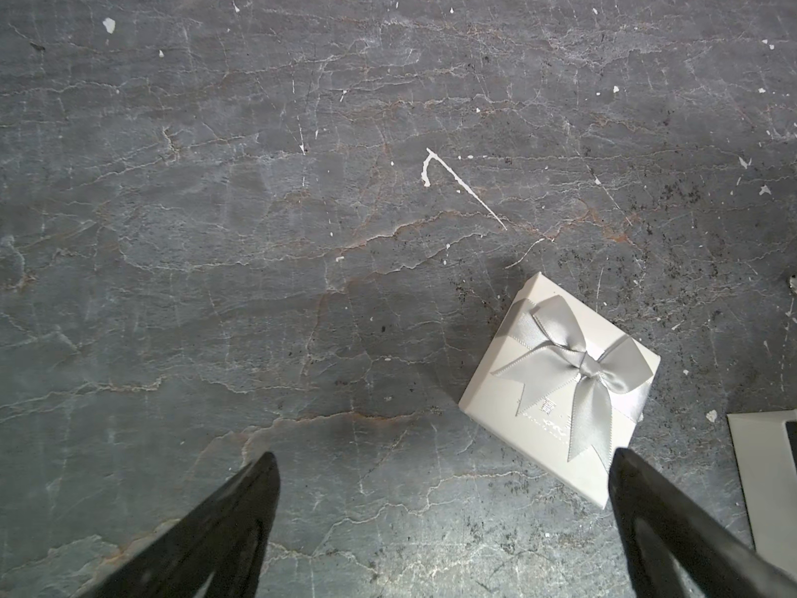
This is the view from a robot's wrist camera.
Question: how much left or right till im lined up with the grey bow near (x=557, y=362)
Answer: About 5.3 centimetres right.

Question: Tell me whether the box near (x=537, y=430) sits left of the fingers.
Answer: No

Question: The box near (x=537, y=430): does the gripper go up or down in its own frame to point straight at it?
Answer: The gripper should go down.

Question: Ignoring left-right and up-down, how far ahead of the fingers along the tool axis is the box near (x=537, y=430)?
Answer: I'd say 4.5 centimetres.

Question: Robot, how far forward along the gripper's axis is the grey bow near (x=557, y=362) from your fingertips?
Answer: The grey bow near (x=557, y=362): 6.3 centimetres.

